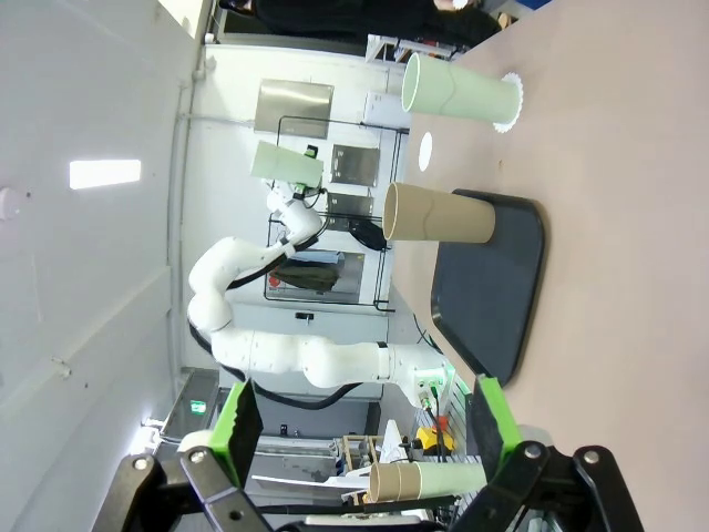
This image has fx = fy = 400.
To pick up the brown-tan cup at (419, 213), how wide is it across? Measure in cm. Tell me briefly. I'd put it at 7 cm.
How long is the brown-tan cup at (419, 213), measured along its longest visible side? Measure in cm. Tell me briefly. I'd guess 17 cm.
